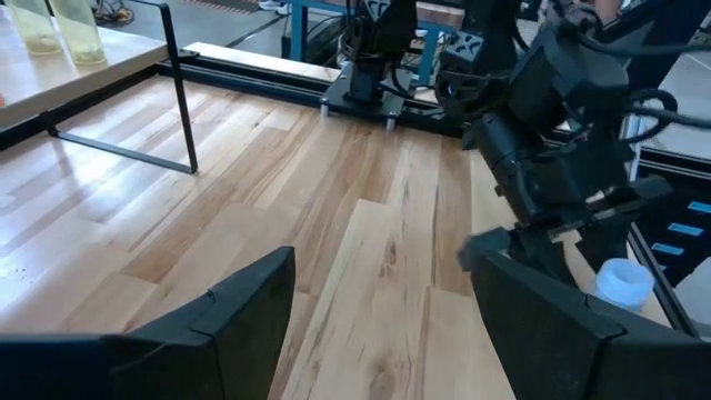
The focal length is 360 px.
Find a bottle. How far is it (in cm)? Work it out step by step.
Location: (82, 31)
Edges: (63, 35), (95, 25)
Span in the image = √((95 − 63)² + (35 − 25)²) = 34 px
Actual span ≈ 2.4 cm
Depth = focal length × actual span / span in the image = 360 × 2.4 / 34 = 25.4 cm
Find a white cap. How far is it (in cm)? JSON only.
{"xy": [626, 279], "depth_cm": 27.4}
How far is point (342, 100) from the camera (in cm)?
57.8
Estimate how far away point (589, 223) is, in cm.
28.7
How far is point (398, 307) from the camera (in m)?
0.31
